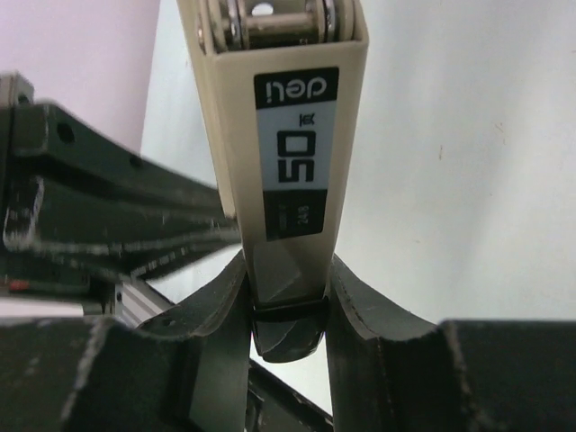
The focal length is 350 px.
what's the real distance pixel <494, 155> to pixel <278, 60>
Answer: approx 20.9 cm
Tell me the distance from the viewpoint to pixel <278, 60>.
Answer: Somewhere near 6.4 cm.
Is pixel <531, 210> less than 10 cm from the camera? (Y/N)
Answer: N
